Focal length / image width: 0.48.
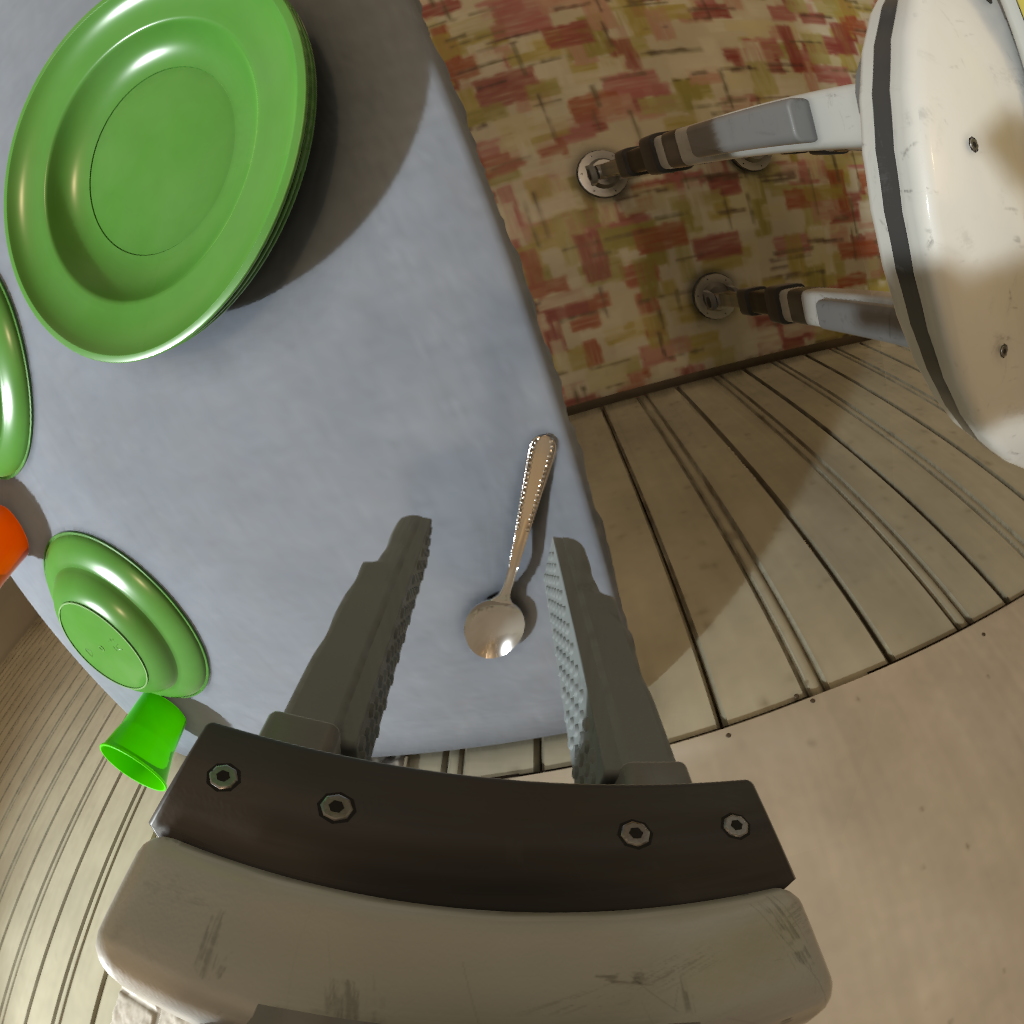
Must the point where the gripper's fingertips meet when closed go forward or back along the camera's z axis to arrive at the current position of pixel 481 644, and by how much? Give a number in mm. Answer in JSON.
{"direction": "forward", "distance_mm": 156}

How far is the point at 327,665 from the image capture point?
85 millimetres

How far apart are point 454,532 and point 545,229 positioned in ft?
2.518

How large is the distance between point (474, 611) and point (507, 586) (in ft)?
0.122

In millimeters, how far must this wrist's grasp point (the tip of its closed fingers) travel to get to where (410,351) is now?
117

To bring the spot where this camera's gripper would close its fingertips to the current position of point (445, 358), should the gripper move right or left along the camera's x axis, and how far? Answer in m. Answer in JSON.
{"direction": "left", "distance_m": 0.025}

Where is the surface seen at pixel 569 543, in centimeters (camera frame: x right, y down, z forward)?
(1.9, 1.0, 16.0)

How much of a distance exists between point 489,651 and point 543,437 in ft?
0.520

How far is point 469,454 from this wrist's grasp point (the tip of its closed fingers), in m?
0.099

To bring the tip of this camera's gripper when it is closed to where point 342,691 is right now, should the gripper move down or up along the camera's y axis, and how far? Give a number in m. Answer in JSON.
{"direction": "down", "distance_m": 0.019}

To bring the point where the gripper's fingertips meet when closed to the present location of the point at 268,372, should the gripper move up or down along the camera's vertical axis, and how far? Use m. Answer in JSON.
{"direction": "up", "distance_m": 0.088}

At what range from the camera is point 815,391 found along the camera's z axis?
75.6 centimetres

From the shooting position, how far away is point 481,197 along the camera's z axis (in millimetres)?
188

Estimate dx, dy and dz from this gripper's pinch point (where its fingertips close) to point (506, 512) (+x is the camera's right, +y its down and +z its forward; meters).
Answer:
(0.005, -0.013, 0.107)

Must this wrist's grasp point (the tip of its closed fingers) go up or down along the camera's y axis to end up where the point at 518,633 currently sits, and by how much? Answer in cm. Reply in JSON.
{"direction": "down", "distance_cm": 6.8}

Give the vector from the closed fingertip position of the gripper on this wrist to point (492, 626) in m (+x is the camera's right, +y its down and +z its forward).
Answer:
(-0.005, 0.064, 0.152)

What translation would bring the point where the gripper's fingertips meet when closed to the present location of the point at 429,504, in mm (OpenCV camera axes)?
(-39, -17, 105)

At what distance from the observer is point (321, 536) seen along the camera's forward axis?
0.286m

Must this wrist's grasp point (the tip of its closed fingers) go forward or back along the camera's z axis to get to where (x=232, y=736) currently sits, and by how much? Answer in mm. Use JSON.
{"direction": "back", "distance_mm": 114}

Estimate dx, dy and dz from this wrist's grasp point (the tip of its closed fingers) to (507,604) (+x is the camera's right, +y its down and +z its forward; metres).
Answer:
(0.005, 0.045, 0.134)
